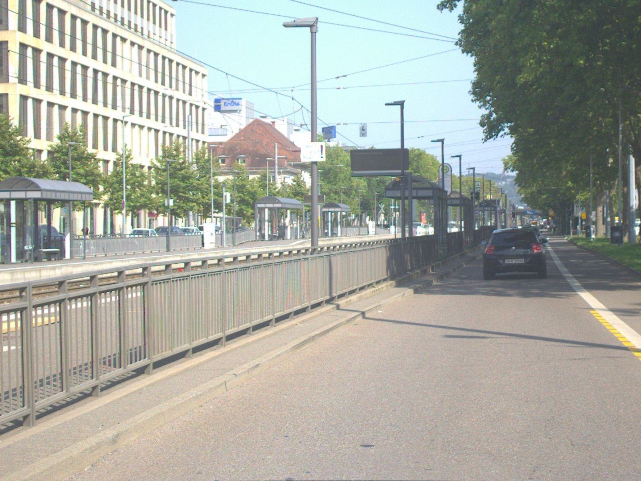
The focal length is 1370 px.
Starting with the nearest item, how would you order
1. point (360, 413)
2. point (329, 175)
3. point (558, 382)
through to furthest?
point (360, 413)
point (558, 382)
point (329, 175)

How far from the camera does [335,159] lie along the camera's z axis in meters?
22.1

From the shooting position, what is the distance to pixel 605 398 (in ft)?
41.2

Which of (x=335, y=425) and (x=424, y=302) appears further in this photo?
(x=424, y=302)

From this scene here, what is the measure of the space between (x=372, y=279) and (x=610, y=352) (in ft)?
31.4

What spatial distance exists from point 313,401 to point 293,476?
3.64 metres

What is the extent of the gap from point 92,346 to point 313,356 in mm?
5882

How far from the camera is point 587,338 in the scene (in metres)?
19.3

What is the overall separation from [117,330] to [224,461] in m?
2.41

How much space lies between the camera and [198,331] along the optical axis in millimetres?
13289

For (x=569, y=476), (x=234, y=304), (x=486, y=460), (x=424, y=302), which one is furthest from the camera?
(x=424, y=302)

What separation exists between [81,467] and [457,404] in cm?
448

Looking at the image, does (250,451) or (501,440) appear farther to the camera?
(501,440)

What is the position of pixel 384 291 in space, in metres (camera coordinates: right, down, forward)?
(1.29, 1.02, 27.69)

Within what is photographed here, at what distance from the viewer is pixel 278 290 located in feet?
56.6

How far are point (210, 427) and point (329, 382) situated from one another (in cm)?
324

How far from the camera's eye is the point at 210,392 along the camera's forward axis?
11571 mm

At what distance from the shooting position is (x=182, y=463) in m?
8.76

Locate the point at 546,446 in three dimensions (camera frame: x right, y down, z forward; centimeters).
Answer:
(161, 145, 973)

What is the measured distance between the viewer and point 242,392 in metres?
12.3

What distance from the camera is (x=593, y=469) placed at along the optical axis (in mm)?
8867

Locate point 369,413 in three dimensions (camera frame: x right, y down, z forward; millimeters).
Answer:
(403, 1403, 11222)

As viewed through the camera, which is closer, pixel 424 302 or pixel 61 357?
pixel 61 357
